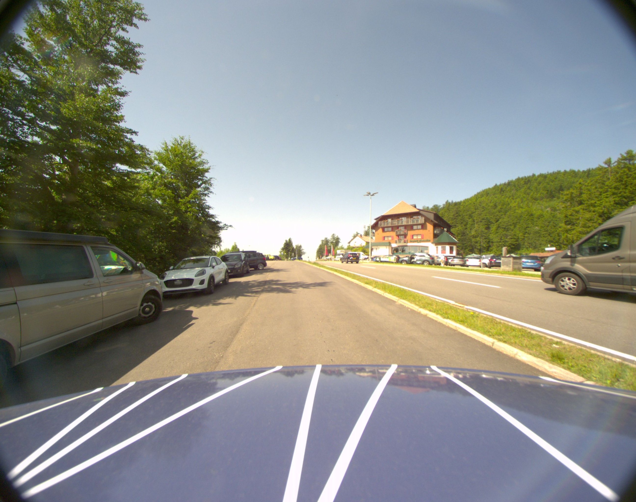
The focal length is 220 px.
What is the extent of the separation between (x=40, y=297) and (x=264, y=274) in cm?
1315

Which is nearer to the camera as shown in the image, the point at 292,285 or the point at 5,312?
the point at 5,312

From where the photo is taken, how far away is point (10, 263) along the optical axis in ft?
9.53

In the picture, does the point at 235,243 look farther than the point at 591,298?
Yes

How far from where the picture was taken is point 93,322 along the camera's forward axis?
3.79 meters

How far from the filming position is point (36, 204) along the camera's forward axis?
583 centimetres

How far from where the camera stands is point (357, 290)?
29.8 feet

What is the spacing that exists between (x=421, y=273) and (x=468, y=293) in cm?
737

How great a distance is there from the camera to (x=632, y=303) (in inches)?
241

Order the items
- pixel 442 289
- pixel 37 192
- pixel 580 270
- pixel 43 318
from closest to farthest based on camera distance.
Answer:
pixel 43 318 → pixel 37 192 → pixel 580 270 → pixel 442 289

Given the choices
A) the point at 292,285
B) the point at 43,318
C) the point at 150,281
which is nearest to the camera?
the point at 43,318

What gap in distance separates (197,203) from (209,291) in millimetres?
9062

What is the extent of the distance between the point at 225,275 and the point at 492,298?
1109 cm

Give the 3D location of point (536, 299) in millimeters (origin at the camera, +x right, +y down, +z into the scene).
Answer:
(6592, 1407, 6773)

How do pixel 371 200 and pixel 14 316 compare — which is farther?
pixel 371 200

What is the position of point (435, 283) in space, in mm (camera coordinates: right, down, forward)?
(5458, 1403, 10442)

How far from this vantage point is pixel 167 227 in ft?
49.1

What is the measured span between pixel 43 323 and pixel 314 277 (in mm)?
11293

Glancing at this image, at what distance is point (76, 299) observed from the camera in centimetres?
353

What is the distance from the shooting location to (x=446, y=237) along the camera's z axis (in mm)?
62255

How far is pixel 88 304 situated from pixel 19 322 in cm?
91

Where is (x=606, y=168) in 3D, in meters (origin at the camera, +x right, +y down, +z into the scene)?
(54.80, -16.21, 42.65)

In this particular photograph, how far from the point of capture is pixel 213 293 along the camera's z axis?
31.0 feet
